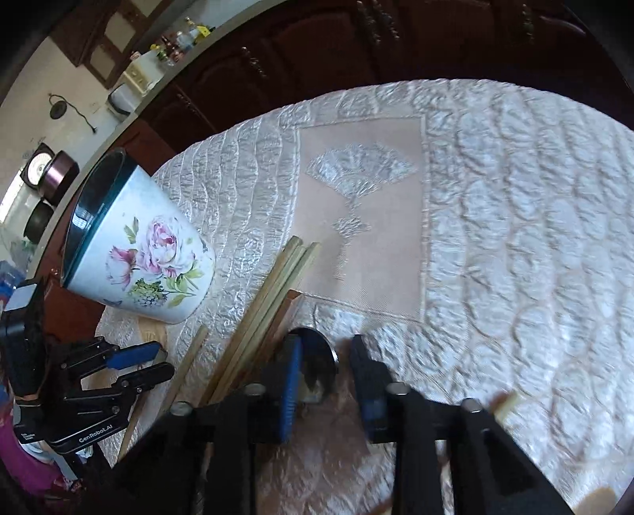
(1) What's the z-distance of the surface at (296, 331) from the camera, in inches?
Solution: Approx. 4.9 inches
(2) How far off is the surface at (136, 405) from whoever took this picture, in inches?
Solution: Approx. 6.7 inches
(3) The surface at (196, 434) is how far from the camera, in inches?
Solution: Approx. 2.4 inches
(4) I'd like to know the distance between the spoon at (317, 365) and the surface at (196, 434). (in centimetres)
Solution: Approx. 6.6 centimetres
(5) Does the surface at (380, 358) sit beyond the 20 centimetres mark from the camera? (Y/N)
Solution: N
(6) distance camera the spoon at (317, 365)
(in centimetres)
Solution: Approx. 11.4 centimetres
